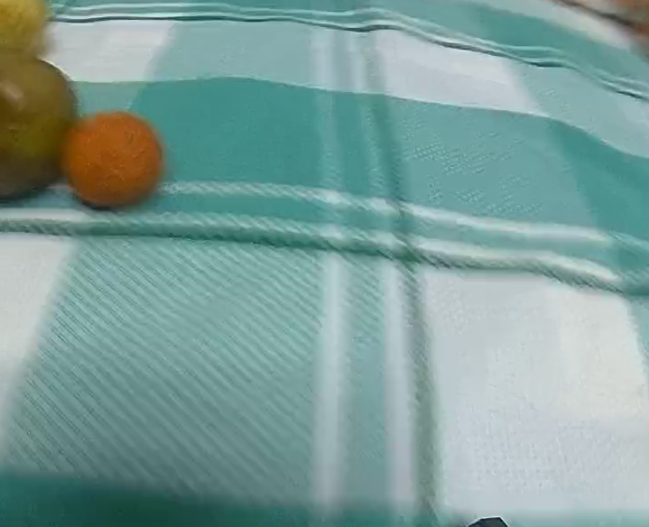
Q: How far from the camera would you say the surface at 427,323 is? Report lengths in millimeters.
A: 153 millimeters
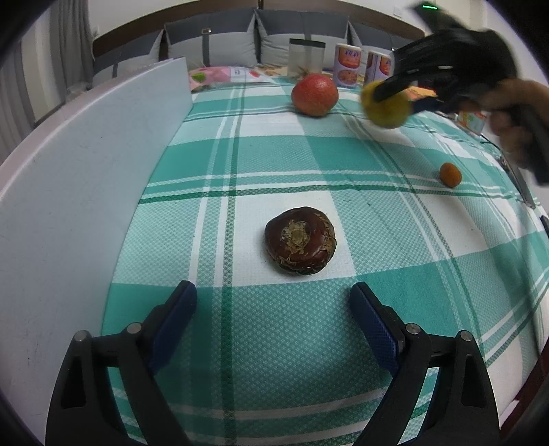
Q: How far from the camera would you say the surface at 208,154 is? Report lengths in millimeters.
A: 207 millimeters
